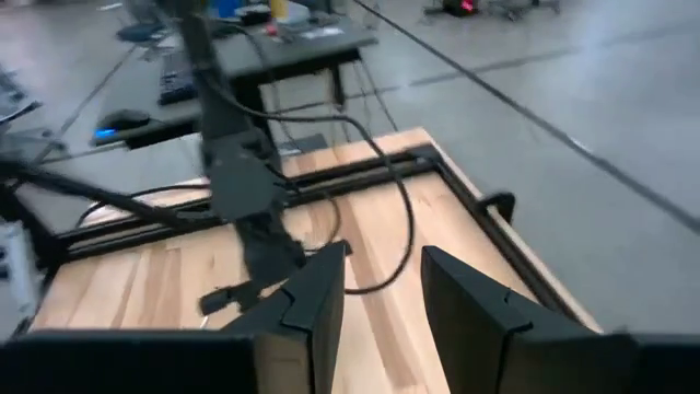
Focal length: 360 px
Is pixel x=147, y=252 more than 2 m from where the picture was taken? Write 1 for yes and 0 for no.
0
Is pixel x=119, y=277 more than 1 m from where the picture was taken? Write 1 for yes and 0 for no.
0
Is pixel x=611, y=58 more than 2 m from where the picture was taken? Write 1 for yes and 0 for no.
1
